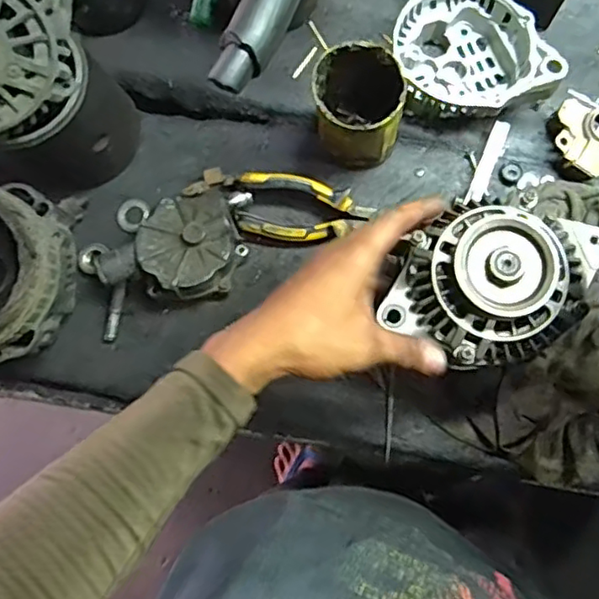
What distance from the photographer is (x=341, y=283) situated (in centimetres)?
41.2

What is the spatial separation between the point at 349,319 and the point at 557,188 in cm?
27.2

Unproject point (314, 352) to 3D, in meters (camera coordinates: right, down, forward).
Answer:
(0.012, 0.031, 0.397)

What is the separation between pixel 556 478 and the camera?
52.5 cm

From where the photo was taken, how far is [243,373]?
1.280 feet

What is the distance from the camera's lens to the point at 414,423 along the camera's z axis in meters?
0.549

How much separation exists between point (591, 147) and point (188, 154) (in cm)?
38.0

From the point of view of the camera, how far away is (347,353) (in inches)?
15.82

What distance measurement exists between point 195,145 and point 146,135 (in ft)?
0.163

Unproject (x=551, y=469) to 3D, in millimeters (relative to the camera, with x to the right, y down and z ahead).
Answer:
(218, 143, 526)

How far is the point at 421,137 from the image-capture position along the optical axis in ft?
1.900

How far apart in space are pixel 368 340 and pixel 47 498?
0.658ft

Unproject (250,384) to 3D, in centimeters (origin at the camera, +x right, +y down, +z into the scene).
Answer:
(-2.7, 5.0, 39.9)

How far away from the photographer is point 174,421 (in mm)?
386

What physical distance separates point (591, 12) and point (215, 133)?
1.316 feet

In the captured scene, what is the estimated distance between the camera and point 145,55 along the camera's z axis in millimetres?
609

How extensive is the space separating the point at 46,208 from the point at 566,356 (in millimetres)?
442

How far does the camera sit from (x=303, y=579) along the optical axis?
1.221ft
